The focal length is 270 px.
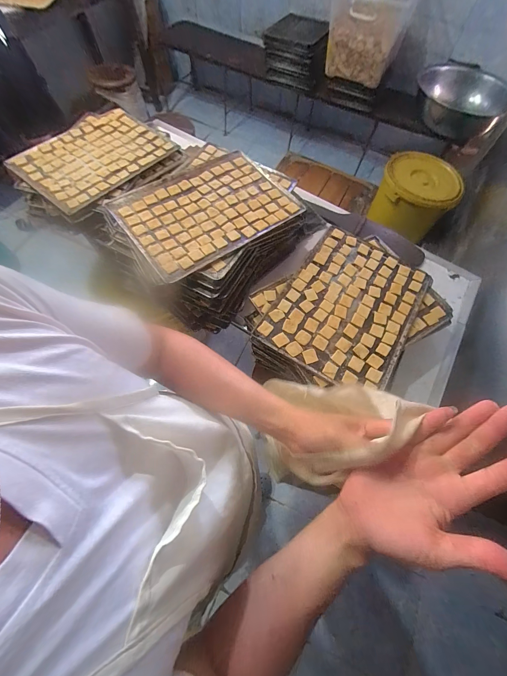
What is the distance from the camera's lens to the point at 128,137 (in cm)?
101.6

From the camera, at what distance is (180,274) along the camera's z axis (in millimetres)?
674

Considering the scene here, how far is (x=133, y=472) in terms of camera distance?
25.2 centimetres

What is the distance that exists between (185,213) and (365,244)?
1.705 ft

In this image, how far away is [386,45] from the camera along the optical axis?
1.731 metres

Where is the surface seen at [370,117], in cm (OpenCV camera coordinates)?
(96.7, -178.5, 218.6)

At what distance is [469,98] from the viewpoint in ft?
6.125

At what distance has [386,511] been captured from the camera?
25.3 centimetres

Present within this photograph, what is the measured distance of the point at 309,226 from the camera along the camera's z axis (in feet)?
3.176

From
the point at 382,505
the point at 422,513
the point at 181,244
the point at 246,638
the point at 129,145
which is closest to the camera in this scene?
the point at 422,513

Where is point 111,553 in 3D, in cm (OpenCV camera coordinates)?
(-9.6, 14.9, 19.3)

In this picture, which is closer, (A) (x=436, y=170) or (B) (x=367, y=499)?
(B) (x=367, y=499)

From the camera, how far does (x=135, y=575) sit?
0.204 metres

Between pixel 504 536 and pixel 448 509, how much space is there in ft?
4.473

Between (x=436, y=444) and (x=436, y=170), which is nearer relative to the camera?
(x=436, y=444)

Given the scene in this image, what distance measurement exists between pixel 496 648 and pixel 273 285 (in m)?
1.762

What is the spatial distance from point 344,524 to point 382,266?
2.257ft

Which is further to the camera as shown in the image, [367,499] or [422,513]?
[367,499]

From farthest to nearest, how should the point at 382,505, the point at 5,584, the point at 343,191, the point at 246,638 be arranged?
the point at 343,191, the point at 246,638, the point at 382,505, the point at 5,584

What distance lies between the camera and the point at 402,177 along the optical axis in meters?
1.561

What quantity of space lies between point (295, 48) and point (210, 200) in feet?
6.529

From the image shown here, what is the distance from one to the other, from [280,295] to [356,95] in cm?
221.2

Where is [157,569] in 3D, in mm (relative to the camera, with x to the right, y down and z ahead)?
(-73, 182, 217)
